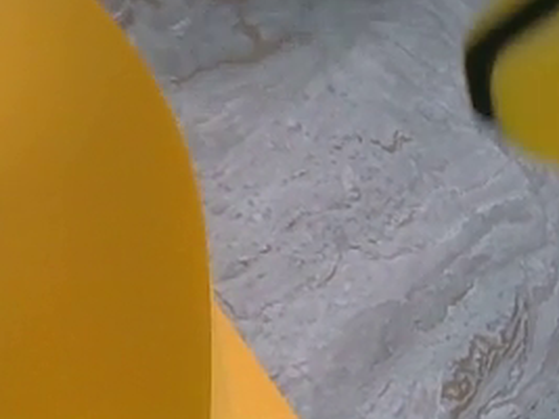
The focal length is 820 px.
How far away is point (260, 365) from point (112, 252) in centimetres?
4.7

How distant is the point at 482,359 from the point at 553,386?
0.035 metres

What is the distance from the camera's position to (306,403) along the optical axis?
0.192m

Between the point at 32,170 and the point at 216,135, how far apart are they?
5.2 cm

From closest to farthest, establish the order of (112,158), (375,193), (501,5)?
(501,5) < (112,158) < (375,193)

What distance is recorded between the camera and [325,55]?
22.7 cm

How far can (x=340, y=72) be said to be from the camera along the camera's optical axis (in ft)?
0.751

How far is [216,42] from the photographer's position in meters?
0.202

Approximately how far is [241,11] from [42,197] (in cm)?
8.1

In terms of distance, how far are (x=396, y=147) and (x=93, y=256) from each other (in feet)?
0.353

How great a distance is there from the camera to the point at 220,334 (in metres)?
0.181

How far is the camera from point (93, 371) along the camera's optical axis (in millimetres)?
151

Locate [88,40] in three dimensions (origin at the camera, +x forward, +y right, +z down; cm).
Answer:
(17.3, -4.0, -3.5)

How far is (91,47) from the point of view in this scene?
0.565ft

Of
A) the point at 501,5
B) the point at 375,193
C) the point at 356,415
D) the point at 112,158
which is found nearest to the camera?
the point at 501,5

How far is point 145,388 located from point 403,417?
8.3cm

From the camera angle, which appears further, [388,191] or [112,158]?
[388,191]

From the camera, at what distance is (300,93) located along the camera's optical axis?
217mm

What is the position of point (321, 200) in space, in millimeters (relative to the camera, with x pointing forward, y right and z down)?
(212, 10, -2)

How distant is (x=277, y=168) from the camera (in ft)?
0.672

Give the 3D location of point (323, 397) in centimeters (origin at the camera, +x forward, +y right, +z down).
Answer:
(19.6, 1.0, 4.5)

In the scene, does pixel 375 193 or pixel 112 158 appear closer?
pixel 112 158
